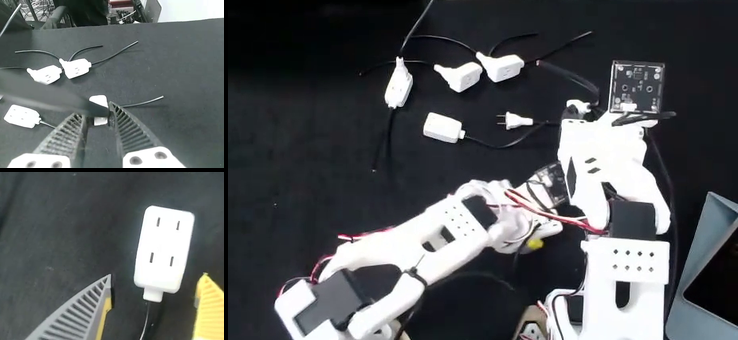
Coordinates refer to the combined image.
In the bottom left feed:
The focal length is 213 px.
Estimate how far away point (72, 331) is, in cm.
8.4
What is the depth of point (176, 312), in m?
0.144
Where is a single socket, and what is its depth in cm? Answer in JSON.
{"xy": [164, 248], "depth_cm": 11.9}
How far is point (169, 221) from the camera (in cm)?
11.9
